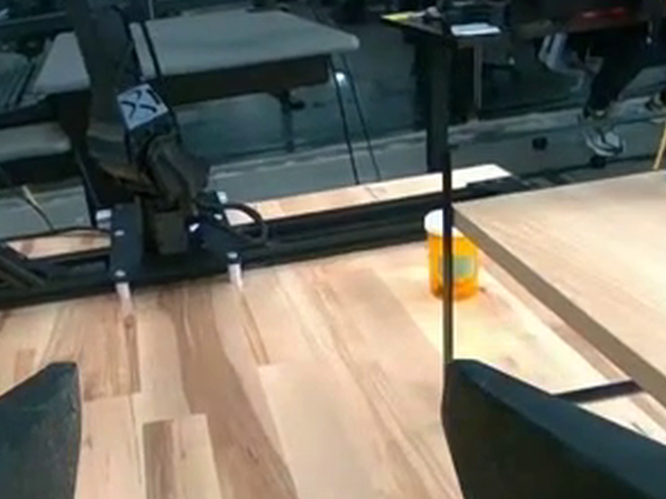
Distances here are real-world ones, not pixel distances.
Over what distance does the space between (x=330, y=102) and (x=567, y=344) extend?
9.978ft

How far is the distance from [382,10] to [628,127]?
47.74 inches

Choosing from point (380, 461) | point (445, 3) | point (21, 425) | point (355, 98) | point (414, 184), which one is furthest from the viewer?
point (355, 98)

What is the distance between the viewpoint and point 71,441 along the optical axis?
0.303 feet

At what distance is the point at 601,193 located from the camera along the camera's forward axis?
16.43 inches

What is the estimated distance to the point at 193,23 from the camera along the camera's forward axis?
4.553ft

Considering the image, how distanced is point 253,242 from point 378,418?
276 millimetres

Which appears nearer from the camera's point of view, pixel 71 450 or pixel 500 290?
pixel 71 450

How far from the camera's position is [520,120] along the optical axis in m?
3.548

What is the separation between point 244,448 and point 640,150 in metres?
2.756

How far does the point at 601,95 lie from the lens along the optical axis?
2761 mm

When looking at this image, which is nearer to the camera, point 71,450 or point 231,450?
point 71,450

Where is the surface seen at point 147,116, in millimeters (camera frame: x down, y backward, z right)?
(-117, -625, -163)

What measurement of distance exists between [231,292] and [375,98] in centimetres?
306.8

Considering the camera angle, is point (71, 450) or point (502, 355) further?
point (502, 355)

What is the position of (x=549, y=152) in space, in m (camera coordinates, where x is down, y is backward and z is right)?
(-0.387, -3.131, 0.844)

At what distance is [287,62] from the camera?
3.320 feet

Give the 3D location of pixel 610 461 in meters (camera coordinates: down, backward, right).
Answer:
(0.021, -0.077, 0.027)

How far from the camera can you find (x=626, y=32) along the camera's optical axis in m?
2.471

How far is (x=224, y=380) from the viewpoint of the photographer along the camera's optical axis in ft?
1.712

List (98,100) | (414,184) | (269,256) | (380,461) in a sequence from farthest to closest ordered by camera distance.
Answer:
(414,184), (269,256), (98,100), (380,461)

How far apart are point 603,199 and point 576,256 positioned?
72mm

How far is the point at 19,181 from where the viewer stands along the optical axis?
0.940 m
